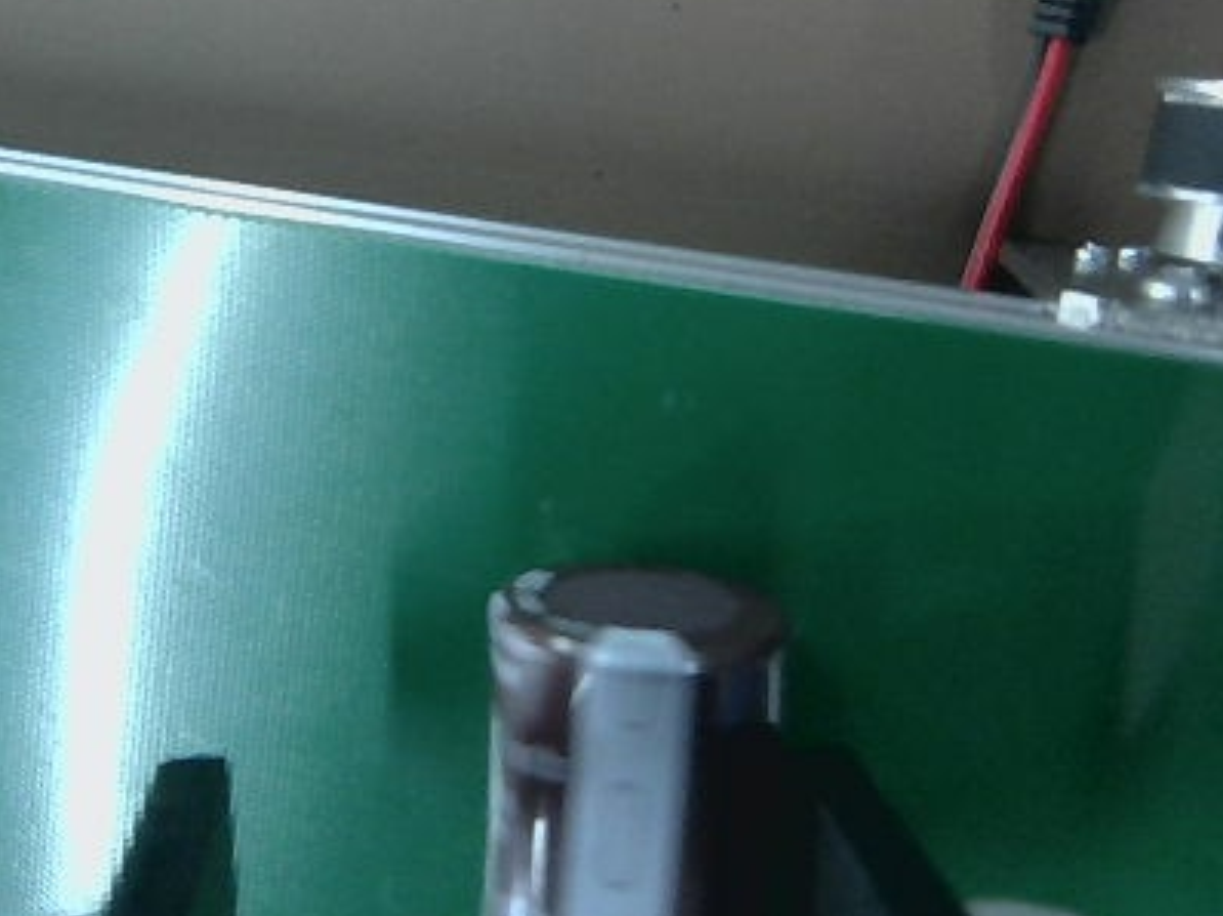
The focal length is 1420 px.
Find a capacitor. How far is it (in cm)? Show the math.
Location: (637, 711)
Opposite edges: (493, 798), (776, 810)
Size in pixels = sqrt((776 - 493)^2 + (810 - 798)^2) = 283 px
Real size ≈ 2.9 cm
Depth = focal length * real size / size in pixels = 1420 * 2.9 / 283 = 14.6 cm
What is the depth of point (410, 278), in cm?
16.9
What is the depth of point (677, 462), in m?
0.163
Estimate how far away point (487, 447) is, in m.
0.169
